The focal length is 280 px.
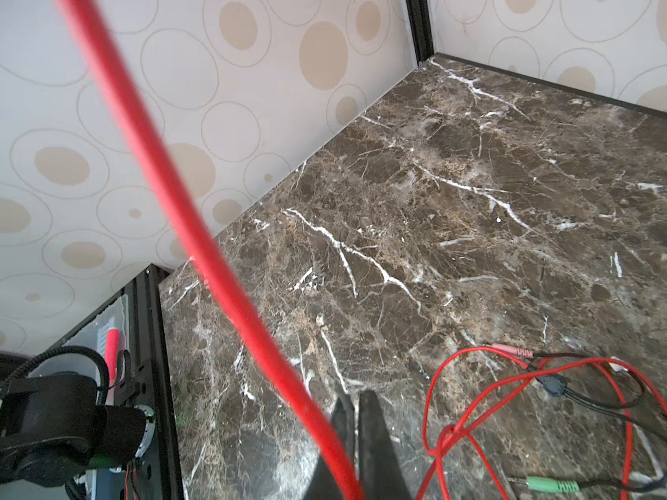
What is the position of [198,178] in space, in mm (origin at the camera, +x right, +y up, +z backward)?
(-256, 128, -563)

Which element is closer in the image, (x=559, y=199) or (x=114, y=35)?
(x=559, y=199)

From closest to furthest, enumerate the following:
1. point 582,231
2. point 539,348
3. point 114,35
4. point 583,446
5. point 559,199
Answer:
point 583,446, point 539,348, point 582,231, point 559,199, point 114,35

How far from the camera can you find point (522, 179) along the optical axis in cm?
34.3

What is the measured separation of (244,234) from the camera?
0.535 m

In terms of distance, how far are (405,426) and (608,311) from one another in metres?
0.217

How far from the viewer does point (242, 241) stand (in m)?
0.529

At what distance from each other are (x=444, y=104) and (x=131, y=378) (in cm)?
65.7

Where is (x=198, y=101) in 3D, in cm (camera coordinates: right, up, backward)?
(-22.5, 23.5, -49.3)

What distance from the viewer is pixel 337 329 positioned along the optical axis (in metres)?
0.358

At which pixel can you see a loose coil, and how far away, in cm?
[521, 390], 24.5 cm

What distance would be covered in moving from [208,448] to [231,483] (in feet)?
0.176

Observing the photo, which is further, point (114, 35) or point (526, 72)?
point (526, 72)

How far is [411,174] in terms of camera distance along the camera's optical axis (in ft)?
1.410

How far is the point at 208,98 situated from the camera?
49.7 centimetres

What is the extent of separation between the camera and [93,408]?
1.105 feet

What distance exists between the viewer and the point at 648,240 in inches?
9.93

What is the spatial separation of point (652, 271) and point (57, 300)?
34.78 inches
